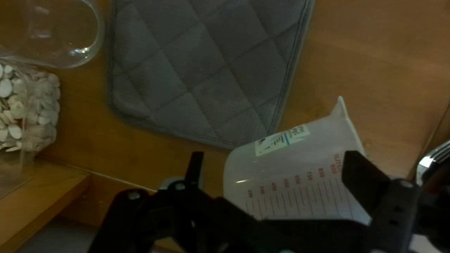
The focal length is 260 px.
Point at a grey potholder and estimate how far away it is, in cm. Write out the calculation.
Pixel: (205, 53)
Opposite edges: (109, 74), (293, 74)
Size in pixels = 293 - 109 = 184 px
Physical size ~ 21.0 cm
Depth = focal length * physical size / size in pixels = 260 * 21.0 / 184 = 29.7 cm
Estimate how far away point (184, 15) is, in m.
0.28
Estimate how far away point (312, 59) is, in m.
0.28
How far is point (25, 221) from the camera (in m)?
0.25
